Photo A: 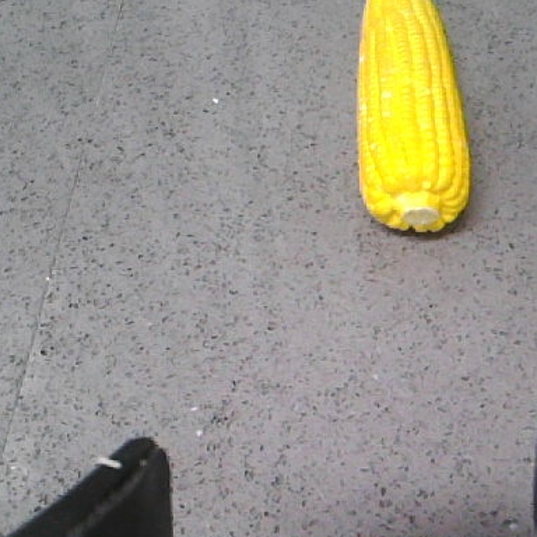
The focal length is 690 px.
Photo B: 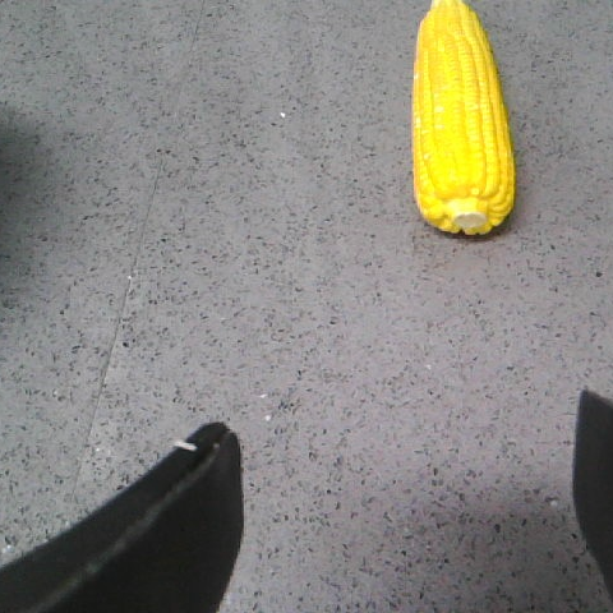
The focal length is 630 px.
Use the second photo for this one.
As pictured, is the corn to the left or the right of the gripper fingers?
Right.
